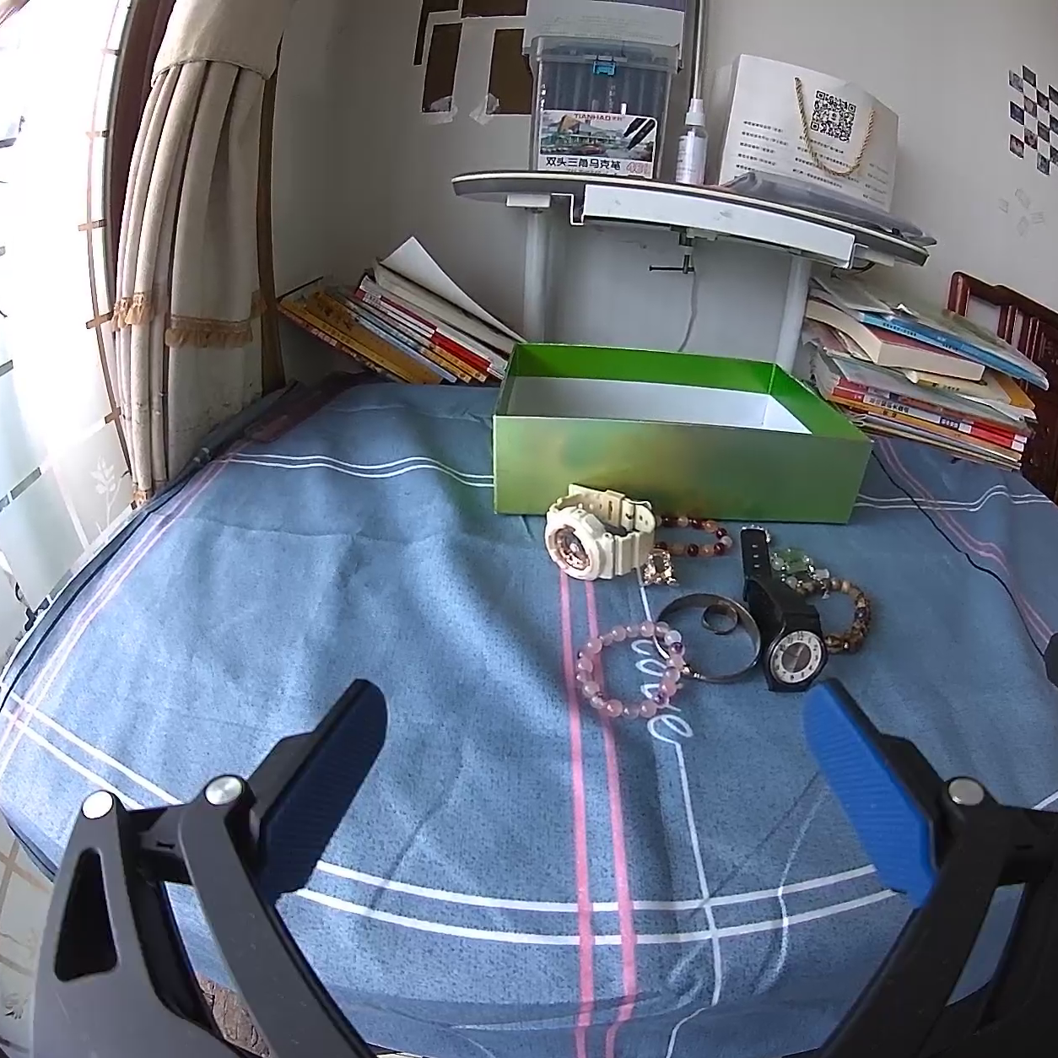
Operator: Any idea how wide the white wristwatch at <585, 550> is?
Options: 2.4 inches | 1.6 inches
Robot: 2.4 inches
Operator: how far is it the green box at <703, 435> to the white wristwatch at <585, 550>
Options: 4.4 inches | 7.6 inches
Robot: 4.4 inches
Operator: Which is further off, the black watch at <792, 630> or the white wristwatch at <585, 550>?
Options: the white wristwatch | the black watch
Robot: the white wristwatch
Operator: Give the depth of the green box at <703, 435> relative to the camera.
Options: 6.2 inches | 12.9 inches | 3.0 inches | 1.5 inches
Robot: 12.9 inches
